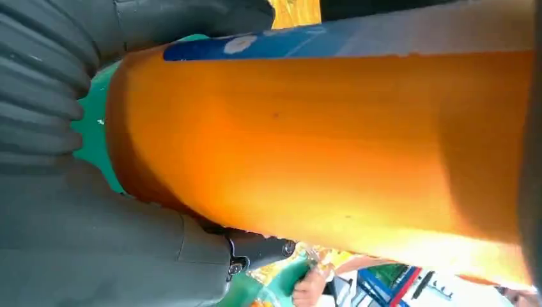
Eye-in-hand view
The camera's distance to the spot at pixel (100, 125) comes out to 20.6cm.
